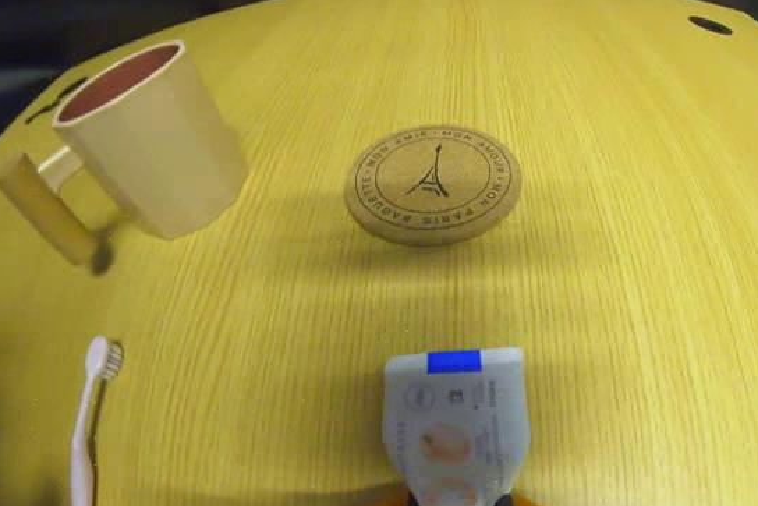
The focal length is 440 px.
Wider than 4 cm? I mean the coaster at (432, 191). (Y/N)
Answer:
Y
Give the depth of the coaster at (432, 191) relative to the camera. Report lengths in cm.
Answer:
22.5
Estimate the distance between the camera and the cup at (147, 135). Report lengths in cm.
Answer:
15.4
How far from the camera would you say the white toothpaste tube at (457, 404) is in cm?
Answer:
14.0
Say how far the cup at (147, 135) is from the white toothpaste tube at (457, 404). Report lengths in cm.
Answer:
18.8
